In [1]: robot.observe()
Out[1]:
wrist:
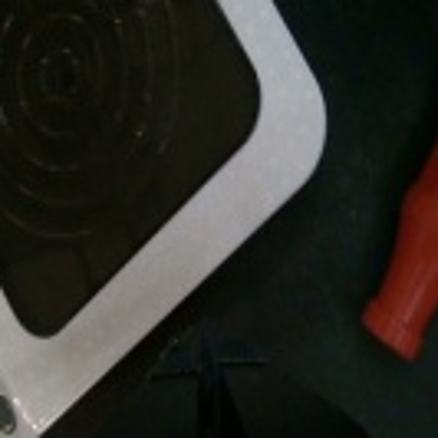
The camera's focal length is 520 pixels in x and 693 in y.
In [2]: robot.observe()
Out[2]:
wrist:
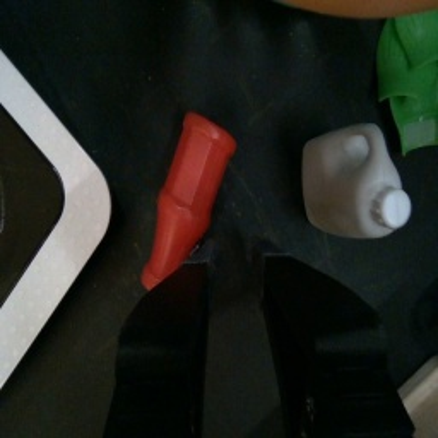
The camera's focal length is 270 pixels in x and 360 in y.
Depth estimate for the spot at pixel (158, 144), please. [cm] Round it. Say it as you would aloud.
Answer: Fourteen centimetres.
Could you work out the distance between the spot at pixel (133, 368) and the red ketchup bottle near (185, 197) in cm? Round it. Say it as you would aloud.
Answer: Seven centimetres.
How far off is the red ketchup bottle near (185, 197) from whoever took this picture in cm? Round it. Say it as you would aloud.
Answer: Twelve centimetres.
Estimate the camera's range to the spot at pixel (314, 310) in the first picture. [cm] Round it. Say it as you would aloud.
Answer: Twenty-one centimetres.
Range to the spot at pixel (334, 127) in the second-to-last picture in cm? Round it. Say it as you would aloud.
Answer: Twenty-one centimetres.
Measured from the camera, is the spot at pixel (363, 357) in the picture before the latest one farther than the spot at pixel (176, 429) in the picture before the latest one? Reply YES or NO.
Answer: YES.
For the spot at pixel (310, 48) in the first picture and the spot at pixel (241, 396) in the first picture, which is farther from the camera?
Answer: The spot at pixel (310, 48) in the first picture.
